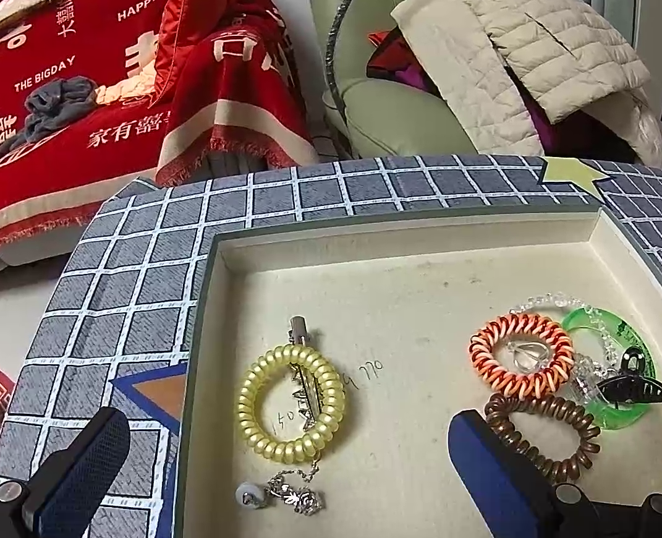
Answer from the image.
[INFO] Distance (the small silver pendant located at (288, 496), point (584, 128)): 72 centimetres
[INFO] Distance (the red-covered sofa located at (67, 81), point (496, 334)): 138 centimetres
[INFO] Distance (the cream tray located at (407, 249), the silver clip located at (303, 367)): 11 centimetres
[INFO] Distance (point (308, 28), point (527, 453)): 153 centimetres
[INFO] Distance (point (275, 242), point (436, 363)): 12 centimetres
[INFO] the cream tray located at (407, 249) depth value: 24 centimetres
